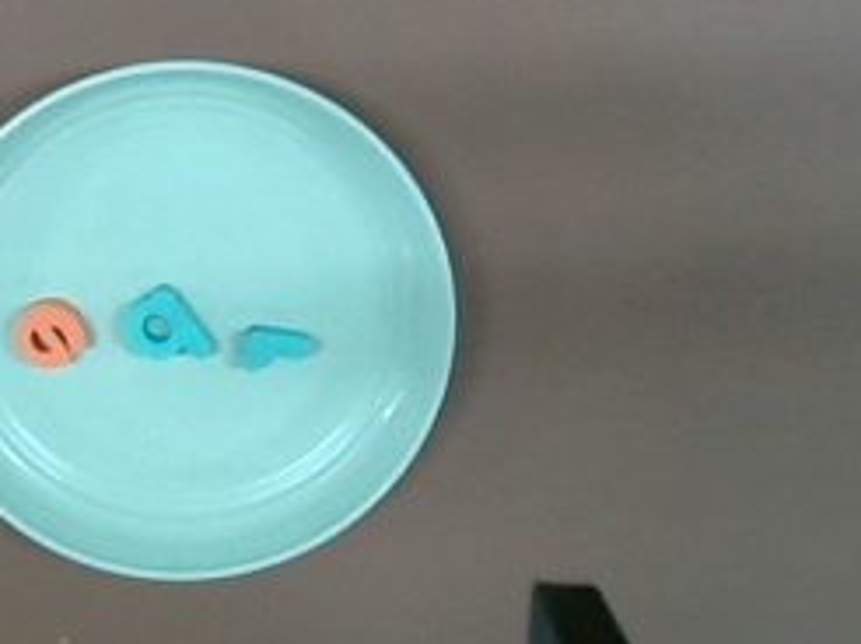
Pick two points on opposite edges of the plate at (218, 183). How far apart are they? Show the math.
True size ~ 19.7 cm
Edge pixels: (182, 64), (182, 579)
Size in the image = 579 - 64 = 515 px
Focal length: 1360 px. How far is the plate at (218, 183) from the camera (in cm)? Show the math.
Distance = focal length * true size / size in the image = 1360 * 19.7 / 515 = 52.0 cm
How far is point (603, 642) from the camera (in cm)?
13.2
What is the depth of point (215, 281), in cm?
51.1
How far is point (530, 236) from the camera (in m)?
0.518
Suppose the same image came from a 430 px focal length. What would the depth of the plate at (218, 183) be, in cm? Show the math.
Distance = focal length * true size / size in the image = 430 * 19.7 / 515 = 16.4 cm
